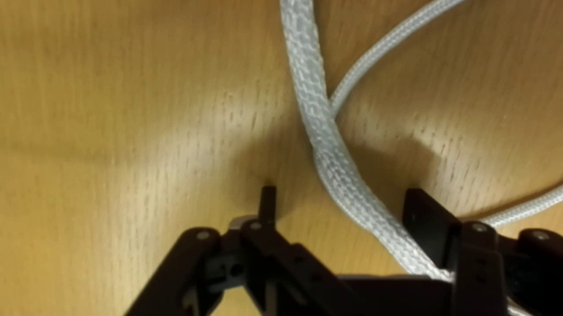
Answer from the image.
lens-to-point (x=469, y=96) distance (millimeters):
148
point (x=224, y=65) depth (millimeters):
145
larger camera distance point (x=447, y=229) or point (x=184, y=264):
point (x=447, y=229)
